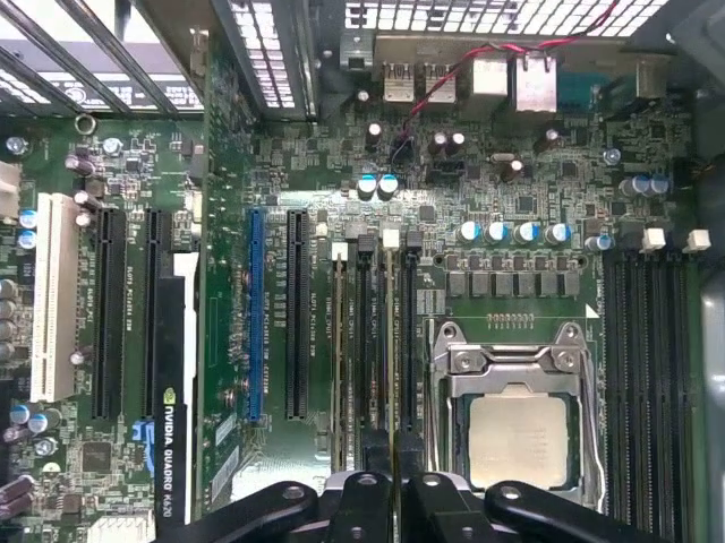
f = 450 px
How much distance separates the camera from the CPU socket at (x=520, y=420)?
A. 19 cm B. 6 cm C. 11 cm
A. 19 cm
Report the depth value at point (x=128, y=70).
A. 9 cm B. 5 cm C. 16 cm D. 2 cm
C. 16 cm
Looking at this photo, is point (x=58, y=86) or point (x=554, y=513) farther from where the picture was taken?
A. point (x=554, y=513) B. point (x=58, y=86)
B. point (x=58, y=86)
depth check: point (x=192, y=338) vs point (x=62, y=405), which is farther
A. point (x=192, y=338) B. point (x=62, y=405)
B. point (x=62, y=405)
Looking at this photo, what's the depth of point (x=17, y=302)?
A. 39 cm B. 5 cm C. 10 cm D. 19 cm
D. 19 cm
